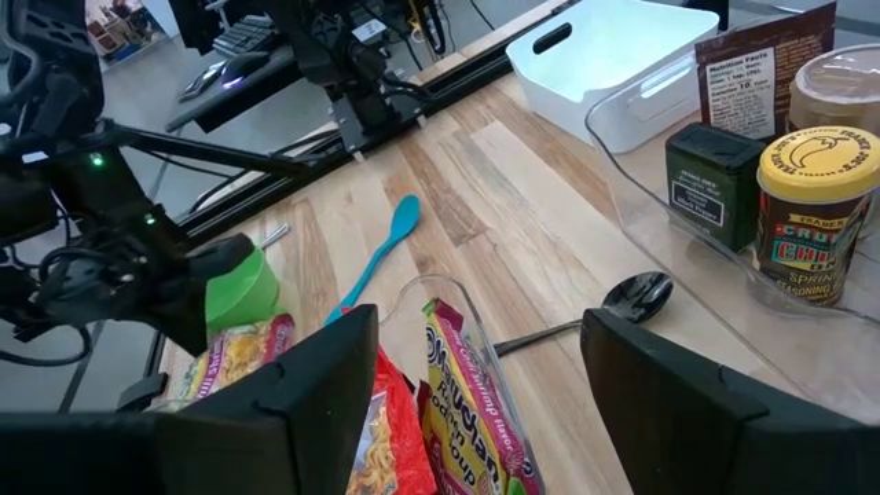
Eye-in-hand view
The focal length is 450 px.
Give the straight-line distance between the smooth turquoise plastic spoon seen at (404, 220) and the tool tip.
41.0 cm
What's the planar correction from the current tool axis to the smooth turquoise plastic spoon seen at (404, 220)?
5.1 cm left, then 9.5 cm down
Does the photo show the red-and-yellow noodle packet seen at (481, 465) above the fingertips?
no
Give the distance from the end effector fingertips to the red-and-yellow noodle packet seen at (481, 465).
13.3 cm
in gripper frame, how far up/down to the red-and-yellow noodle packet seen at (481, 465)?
11.5 cm down
